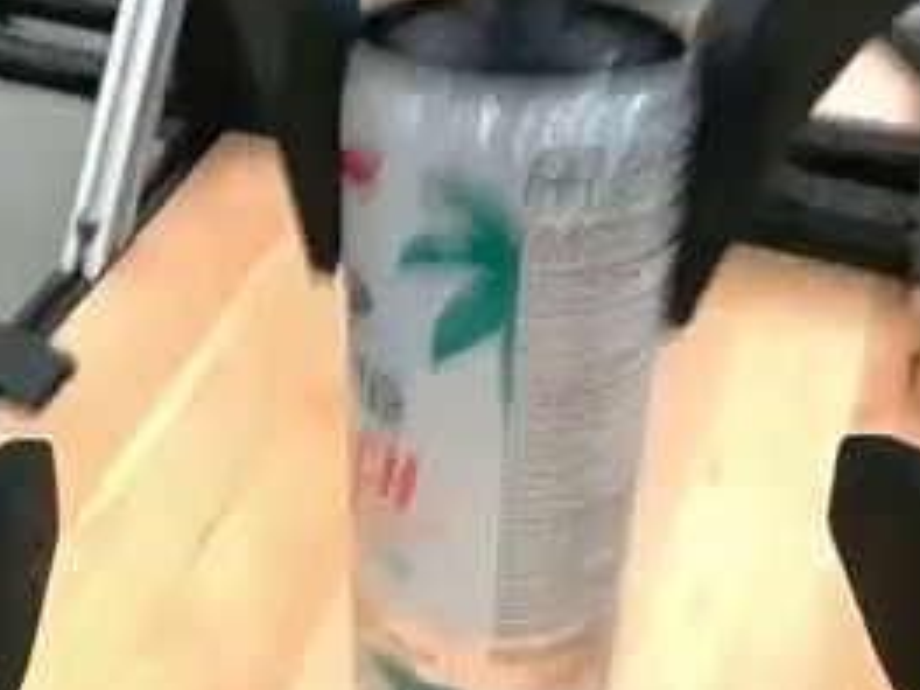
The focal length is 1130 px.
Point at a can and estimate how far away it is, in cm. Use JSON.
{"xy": [512, 169], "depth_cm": 16.3}
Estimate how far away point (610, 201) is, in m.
0.167
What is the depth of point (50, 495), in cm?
10.6
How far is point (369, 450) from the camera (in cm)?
20.2
